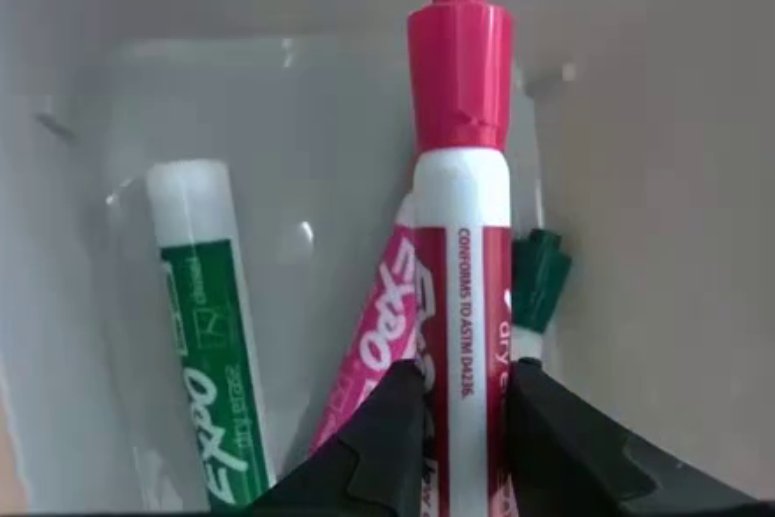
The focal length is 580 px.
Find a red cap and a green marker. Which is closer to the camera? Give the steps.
Red cap: pixel (459, 32), depth ≈ 8.6 cm
Green marker: pixel (188, 183), depth ≈ 13.4 cm
Comparison: 8.6 < 13.4
Answer: red cap
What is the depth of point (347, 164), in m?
0.156
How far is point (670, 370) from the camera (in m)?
0.137
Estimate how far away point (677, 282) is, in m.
0.130
